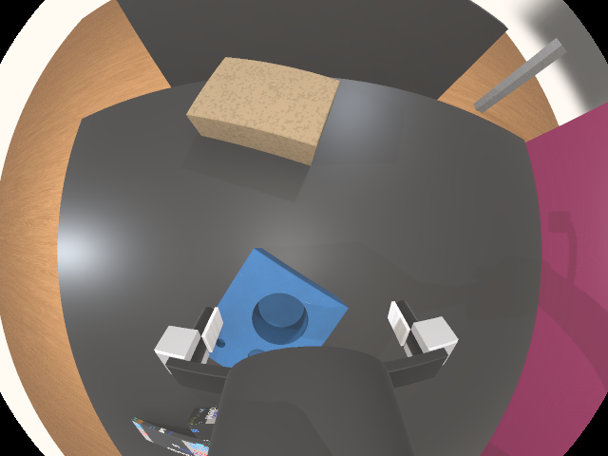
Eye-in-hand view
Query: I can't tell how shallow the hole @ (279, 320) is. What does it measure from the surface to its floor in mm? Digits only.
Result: 36
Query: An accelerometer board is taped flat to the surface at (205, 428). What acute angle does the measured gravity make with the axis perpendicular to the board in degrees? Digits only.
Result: 1
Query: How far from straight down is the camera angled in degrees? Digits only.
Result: 7
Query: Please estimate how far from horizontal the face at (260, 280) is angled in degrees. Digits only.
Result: 0
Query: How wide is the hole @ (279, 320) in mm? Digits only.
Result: 39
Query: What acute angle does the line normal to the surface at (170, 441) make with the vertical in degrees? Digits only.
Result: 12
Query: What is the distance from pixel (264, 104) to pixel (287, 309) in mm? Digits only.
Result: 170
